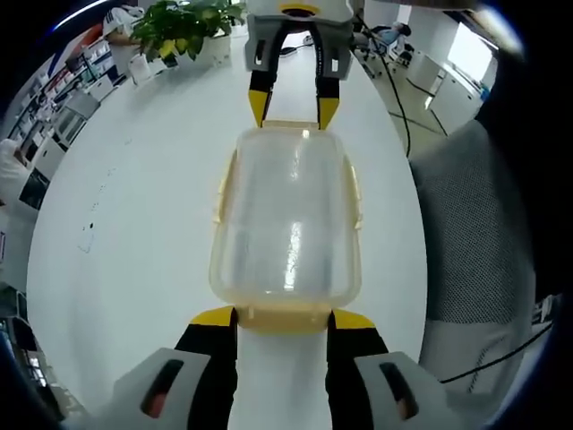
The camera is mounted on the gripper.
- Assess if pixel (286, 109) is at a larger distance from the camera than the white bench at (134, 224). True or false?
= True
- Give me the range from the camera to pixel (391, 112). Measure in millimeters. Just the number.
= 1658
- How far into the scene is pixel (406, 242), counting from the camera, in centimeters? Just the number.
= 22.9
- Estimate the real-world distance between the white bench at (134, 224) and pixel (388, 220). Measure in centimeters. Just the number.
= 38.3
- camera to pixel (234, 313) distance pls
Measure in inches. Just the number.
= 3.9
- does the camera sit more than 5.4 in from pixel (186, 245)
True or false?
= True
